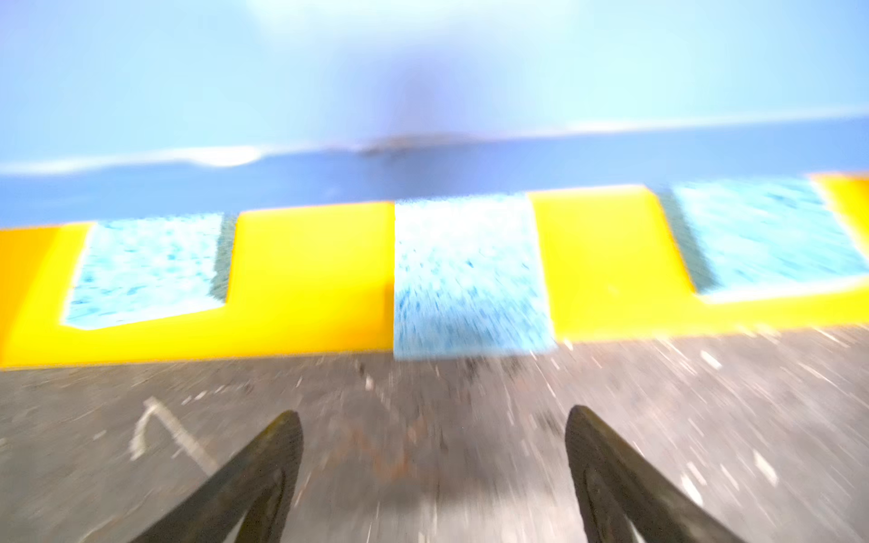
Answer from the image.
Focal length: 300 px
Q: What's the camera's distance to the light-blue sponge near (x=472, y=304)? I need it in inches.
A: 5.8
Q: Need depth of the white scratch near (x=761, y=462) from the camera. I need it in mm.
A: 141
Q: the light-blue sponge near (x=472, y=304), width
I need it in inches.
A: 2.9
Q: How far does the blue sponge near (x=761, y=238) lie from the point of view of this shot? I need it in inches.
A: 6.0
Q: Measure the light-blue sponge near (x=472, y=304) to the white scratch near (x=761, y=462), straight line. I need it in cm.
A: 14.9
